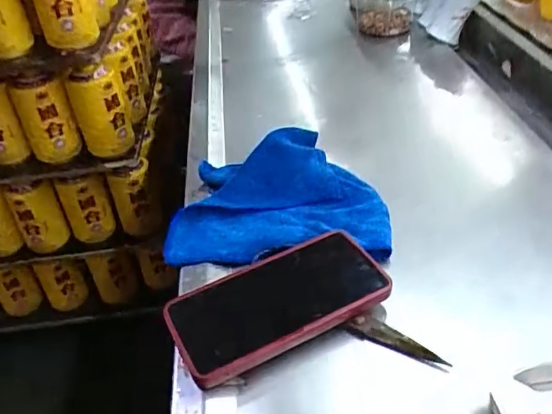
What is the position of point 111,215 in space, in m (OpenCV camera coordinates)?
(-0.326, 0.017, 1.065)

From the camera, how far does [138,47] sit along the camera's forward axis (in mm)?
1127

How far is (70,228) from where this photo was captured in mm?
1084

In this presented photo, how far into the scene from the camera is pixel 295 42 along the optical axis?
145.6cm

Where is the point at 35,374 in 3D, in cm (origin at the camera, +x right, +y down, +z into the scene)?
(-55.9, 38.9, 124.3)

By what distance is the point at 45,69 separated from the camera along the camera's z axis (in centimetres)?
85.0

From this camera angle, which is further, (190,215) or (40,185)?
(40,185)

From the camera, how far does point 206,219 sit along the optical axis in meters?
0.514

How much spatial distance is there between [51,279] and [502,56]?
1002mm

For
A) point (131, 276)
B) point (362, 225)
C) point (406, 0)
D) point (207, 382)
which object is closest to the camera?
point (207, 382)

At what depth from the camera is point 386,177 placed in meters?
1.424

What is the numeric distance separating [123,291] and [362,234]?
0.870 m

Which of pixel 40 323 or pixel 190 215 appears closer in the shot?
pixel 190 215

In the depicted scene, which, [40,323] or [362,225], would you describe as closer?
[362,225]

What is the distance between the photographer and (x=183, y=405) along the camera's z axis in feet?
1.183

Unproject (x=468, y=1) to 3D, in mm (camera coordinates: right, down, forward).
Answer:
(337, -362, 939)

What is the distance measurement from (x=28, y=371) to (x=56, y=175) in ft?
1.765

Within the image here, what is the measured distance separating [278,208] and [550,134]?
0.429 m

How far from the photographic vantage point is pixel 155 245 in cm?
112.6

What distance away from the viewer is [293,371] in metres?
0.391

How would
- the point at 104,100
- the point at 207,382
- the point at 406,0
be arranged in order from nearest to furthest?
the point at 207,382 → the point at 104,100 → the point at 406,0

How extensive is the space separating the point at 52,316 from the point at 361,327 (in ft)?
3.432

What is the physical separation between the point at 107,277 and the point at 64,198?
236 millimetres
